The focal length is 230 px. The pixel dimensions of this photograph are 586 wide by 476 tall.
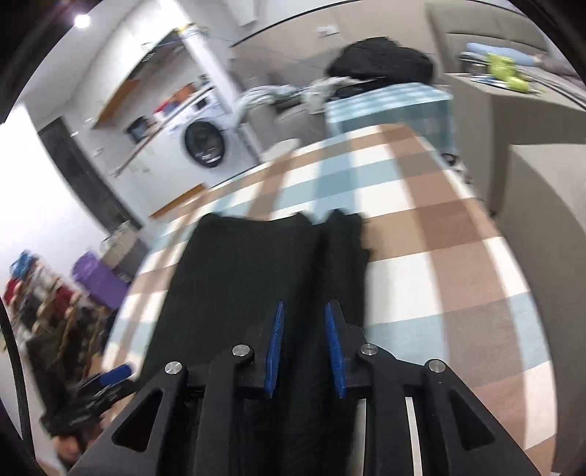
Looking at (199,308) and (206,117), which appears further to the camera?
(206,117)

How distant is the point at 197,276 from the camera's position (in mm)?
243

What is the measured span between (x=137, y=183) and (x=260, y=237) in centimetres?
290.9

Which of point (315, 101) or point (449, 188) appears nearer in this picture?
point (449, 188)

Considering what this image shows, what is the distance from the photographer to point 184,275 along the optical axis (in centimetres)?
25.2

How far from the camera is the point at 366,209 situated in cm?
27.4

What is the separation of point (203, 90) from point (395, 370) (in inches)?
85.79

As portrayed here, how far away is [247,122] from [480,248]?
5.894ft

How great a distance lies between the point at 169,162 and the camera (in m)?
1.950

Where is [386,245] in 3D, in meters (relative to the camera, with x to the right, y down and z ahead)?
(0.088, -0.007, 0.225)

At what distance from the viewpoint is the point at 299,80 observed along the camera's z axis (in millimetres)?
1682

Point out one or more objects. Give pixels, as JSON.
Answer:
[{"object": "garment", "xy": [249, 263]}]

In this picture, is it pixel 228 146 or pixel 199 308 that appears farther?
pixel 228 146

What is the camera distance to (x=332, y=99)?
1236 millimetres

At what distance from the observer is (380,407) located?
1.89 inches

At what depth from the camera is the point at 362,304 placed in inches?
7.23

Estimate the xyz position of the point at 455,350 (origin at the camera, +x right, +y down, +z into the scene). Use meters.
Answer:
(0.119, 0.076, 0.131)

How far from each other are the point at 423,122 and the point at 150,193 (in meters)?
2.865
